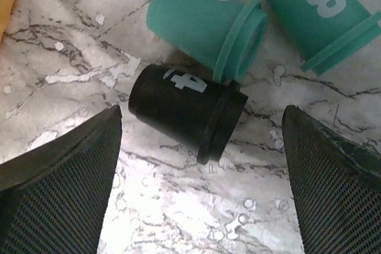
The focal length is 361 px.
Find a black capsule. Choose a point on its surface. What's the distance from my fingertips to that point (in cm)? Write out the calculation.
Where the fingertips would meet: at (193, 118), depth ~ 14.9 cm
Black capsule: at (182, 107), depth ~ 13.9 cm
Ahead = object depth - fingertip depth = 13.9 - 14.9 = -1.0 cm
Right of the fingertips ~ -0.4 cm
Down from the fingertips ~ -0.5 cm
Total distance = sqrt(ahead**2 + right**2 + down**2) = sqrt((-1.0)**2 + (-0.4)**2 + (-0.5)**2) = 1.2 cm
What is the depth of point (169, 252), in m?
0.18
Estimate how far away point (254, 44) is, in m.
0.15
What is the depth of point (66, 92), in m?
0.17
